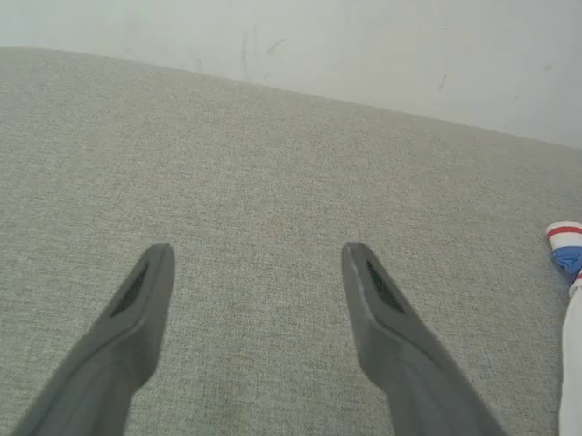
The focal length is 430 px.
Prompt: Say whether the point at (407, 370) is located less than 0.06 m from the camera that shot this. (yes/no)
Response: no

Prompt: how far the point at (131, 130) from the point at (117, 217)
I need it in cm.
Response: 9 cm

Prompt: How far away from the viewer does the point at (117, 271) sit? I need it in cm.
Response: 20 cm

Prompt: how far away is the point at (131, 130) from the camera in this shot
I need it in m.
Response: 0.29 m

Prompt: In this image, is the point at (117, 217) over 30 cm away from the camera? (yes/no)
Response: no

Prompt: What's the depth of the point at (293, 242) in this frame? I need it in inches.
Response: 9 in

